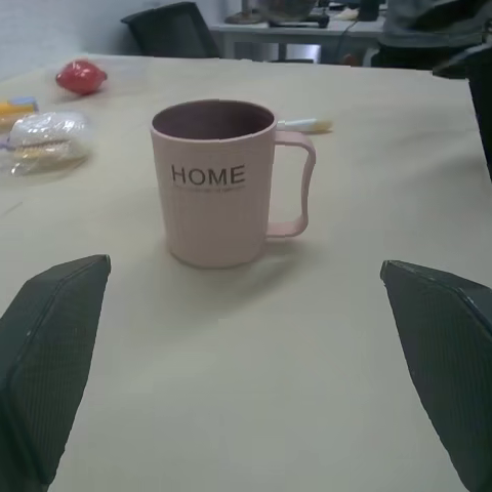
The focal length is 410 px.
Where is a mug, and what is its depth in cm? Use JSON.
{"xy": [213, 146], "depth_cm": 22.2}
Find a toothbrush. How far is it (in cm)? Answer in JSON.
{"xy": [19, 105], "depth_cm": 54.0}
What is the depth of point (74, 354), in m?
0.077
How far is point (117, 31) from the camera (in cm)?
89.2
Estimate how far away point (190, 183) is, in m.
0.239
